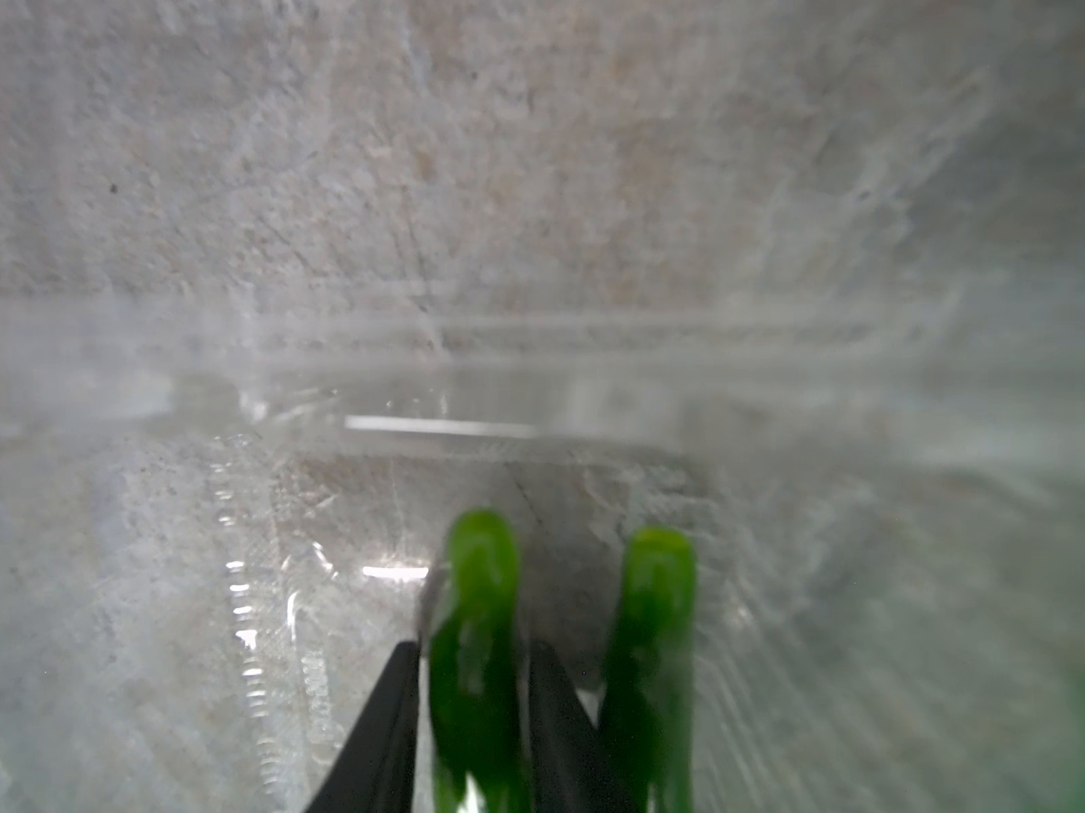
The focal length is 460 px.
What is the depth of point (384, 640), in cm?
10.4
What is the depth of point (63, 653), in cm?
12.4
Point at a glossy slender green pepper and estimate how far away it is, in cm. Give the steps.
Location: (648, 656)
Endpoints: (604, 669), (692, 670)
Span in pixels = sqrt((692 - 604)**2 + (670 - 669)**2) = 88 px
Actual span ~ 1.8 cm
Depth = focal length * actual span / span in pixels = 460 * 1.8 / 88 = 9.4 cm
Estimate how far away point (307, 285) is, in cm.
8.9
